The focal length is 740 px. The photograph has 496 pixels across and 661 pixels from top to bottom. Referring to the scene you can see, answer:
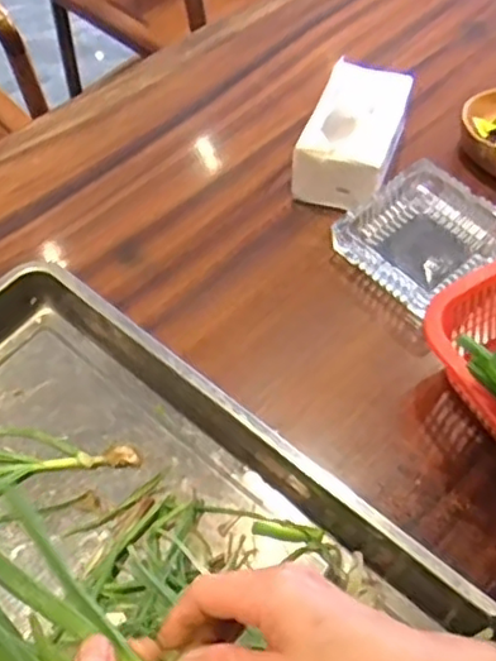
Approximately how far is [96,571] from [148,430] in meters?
0.135

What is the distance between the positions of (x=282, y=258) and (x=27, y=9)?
1.767m

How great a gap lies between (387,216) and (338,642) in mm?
584

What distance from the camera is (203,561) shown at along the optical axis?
0.603 meters

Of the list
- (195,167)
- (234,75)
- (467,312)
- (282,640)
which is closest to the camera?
(282,640)

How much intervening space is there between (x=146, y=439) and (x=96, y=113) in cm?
47.8

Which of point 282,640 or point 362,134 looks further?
point 362,134

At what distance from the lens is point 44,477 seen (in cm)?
66.8

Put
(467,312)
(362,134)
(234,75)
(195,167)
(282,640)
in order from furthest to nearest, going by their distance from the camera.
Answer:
(234,75) → (195,167) → (362,134) → (467,312) → (282,640)

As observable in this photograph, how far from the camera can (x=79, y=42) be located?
204.3 cm

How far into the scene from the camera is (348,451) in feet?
2.208

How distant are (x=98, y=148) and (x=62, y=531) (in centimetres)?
48.0

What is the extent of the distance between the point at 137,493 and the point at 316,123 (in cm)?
41.2

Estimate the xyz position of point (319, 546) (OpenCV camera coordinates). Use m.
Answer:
(0.059, 0.180, 0.608)

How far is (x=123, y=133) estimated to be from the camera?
2.986 feet

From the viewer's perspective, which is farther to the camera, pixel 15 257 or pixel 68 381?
pixel 15 257

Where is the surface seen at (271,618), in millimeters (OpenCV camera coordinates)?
(10, 125, 318)

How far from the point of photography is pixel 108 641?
33.4 cm

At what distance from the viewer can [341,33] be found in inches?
39.50

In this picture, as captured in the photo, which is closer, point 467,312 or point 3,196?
point 467,312

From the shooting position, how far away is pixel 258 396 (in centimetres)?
70.3

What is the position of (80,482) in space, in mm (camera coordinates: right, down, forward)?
(-150, 136, 654)

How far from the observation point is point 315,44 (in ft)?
3.264
